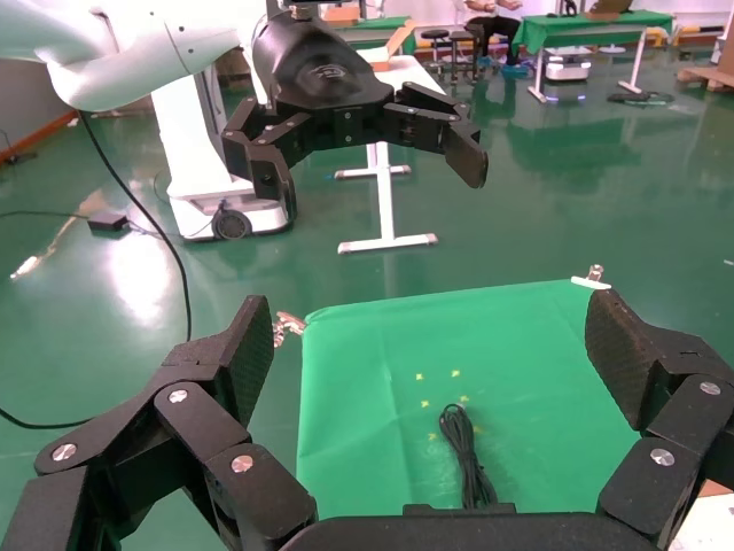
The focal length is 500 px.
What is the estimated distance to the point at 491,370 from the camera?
31.17 inches

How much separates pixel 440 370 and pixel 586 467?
10.06 inches

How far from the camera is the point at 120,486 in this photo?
93mm

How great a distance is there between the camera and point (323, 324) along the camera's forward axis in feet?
2.996

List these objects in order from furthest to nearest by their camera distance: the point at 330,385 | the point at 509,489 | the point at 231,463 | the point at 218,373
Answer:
the point at 330,385 → the point at 509,489 → the point at 218,373 → the point at 231,463

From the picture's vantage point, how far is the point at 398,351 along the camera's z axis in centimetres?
83.9

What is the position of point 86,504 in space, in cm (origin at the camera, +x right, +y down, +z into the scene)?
(-4.4, 3.6, 8.1)

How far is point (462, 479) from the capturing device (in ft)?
2.070

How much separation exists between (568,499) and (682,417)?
603mm

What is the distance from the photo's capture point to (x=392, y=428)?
0.707 m

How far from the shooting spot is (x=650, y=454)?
7.7cm

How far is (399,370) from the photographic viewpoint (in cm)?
80.4

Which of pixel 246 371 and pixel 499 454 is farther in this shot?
pixel 499 454

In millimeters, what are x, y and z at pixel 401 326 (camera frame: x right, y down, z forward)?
(64, 92, 897)

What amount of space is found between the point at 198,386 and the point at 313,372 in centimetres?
72.2

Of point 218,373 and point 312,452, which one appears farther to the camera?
point 312,452

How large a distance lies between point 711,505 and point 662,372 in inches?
24.69

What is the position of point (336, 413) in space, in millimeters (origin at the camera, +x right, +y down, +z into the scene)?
(-44, 203, 735)

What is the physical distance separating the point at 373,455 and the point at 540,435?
235mm

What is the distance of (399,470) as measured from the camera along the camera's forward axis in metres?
0.649

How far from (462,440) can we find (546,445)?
11.7 centimetres

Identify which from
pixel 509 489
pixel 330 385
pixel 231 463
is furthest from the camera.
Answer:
pixel 330 385

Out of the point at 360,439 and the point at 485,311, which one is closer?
the point at 360,439
